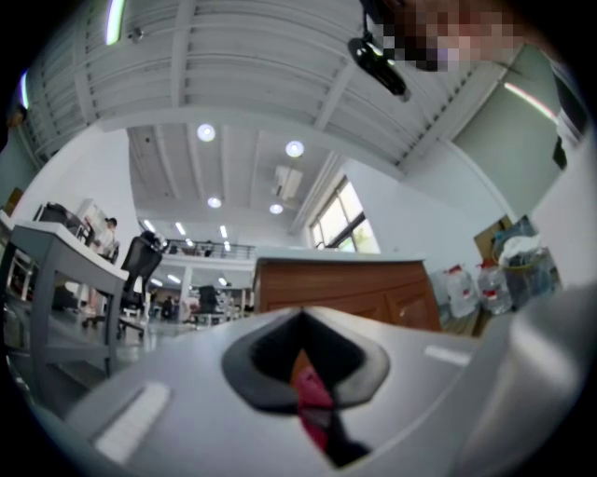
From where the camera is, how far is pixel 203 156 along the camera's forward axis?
462.3 cm

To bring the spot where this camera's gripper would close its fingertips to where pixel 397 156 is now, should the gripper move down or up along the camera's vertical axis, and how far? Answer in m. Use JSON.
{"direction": "up", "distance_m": 1.636}

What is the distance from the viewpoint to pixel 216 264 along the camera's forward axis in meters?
5.395

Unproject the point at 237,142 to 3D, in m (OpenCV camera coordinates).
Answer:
(-2.256, -3.587, 4.303)

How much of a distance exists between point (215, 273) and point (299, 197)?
5.282 meters

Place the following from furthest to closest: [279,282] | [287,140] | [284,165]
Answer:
[284,165]
[287,140]
[279,282]

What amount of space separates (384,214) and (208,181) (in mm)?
7145

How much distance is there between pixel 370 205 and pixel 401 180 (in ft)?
3.063

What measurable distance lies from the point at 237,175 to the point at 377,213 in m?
5.637

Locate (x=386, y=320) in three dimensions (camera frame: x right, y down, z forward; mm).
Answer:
(204, 188, 267)

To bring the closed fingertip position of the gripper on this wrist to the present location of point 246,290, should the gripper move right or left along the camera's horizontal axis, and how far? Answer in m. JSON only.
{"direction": "left", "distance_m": 0.613}

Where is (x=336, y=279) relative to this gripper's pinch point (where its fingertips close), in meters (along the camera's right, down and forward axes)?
(0.070, 0.029, 0.168)

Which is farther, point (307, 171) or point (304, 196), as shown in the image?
point (304, 196)

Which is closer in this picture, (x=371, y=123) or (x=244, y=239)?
(x=371, y=123)

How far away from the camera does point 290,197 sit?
6.312 meters

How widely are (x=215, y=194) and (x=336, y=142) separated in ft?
22.033

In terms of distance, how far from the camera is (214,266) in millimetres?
5321

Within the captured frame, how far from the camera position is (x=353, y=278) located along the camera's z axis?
29.2cm

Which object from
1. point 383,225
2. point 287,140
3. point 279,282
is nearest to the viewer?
point 279,282

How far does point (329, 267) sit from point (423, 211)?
2714mm

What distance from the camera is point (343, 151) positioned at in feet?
5.925

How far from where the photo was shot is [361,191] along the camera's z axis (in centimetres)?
341.9

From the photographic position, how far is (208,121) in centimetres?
122.1

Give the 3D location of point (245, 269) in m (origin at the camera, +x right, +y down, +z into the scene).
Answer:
(-2.284, 1.320, 5.751)

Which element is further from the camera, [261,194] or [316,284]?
[261,194]

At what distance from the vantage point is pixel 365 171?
3265mm

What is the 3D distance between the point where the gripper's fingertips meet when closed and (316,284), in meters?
0.155
